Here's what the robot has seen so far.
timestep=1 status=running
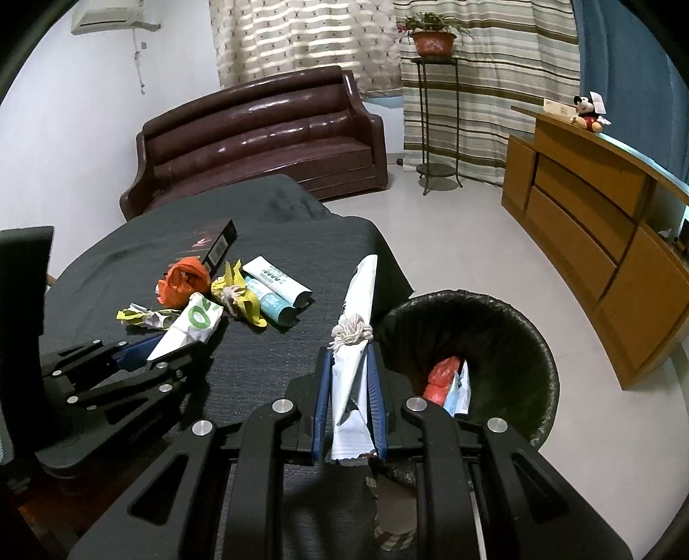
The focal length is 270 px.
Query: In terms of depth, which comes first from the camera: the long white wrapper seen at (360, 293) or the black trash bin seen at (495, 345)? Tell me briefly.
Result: The long white wrapper is nearer the lens.
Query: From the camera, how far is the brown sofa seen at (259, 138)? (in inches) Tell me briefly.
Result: Depth: 65.0 inches.
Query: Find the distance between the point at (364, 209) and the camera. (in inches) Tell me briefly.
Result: 61.5 inches from the camera.
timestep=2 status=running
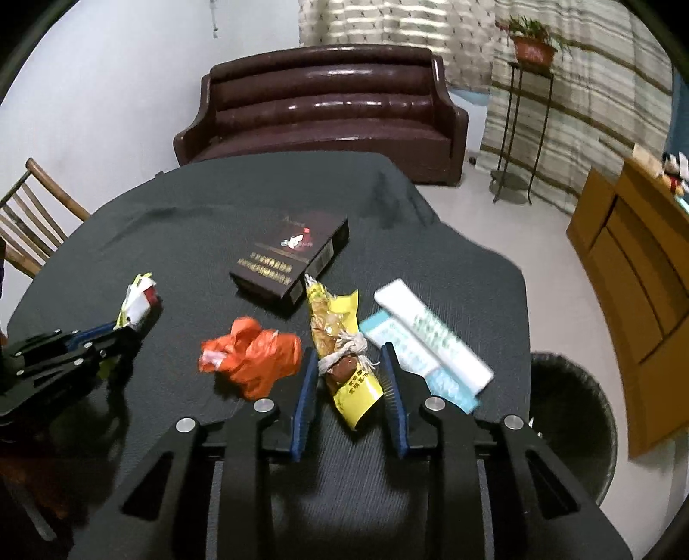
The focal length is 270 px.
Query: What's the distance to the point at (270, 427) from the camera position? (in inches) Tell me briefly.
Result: Roughly 2.7 inches.
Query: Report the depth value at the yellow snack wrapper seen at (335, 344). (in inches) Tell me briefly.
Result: It's 4.7 inches away.
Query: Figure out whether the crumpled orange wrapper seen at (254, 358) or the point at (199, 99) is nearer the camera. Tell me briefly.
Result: The crumpled orange wrapper seen at (254, 358) is closest.
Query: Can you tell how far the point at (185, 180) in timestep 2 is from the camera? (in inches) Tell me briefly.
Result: 16.4 inches from the camera.
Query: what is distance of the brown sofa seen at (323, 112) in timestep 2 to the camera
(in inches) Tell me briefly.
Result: Somewhere near 60.6 inches.
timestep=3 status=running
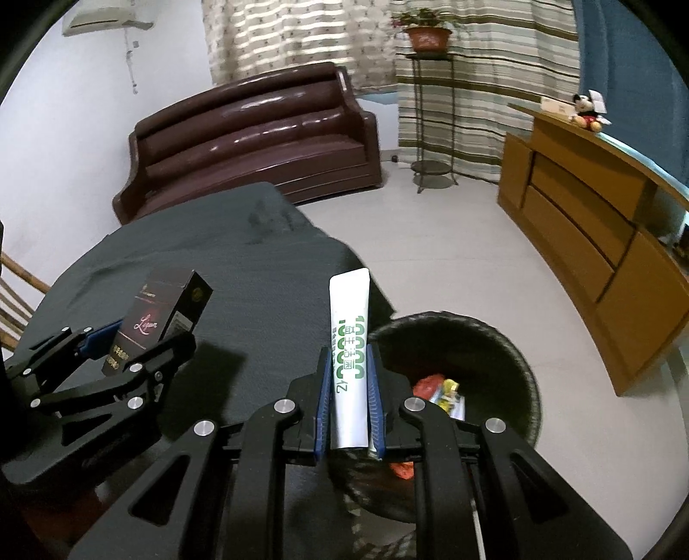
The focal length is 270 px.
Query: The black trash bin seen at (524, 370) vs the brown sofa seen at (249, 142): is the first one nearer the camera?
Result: yes
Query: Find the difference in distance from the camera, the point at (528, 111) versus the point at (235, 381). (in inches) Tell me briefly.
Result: About 22.9 inches further away.
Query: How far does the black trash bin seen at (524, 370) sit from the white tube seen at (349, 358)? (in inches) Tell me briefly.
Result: About 9.1 inches.
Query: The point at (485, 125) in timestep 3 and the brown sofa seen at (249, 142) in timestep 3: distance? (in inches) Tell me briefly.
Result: It's about 65.9 inches.
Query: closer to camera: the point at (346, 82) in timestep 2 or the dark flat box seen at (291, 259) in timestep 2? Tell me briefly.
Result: The dark flat box seen at (291, 259) in timestep 2.
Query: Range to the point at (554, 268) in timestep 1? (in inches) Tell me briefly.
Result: I'd say 38.5 inches.
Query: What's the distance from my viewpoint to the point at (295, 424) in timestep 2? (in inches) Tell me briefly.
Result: Around 2.8 inches.
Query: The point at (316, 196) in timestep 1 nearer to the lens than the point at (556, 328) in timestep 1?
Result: no
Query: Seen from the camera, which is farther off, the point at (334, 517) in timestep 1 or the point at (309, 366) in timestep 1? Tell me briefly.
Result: That would be the point at (309, 366) in timestep 1.
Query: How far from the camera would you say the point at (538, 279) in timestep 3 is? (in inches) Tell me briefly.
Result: Its depth is about 37.4 inches.
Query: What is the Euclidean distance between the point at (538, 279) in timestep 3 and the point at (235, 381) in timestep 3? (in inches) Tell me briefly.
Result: ~47.8 inches
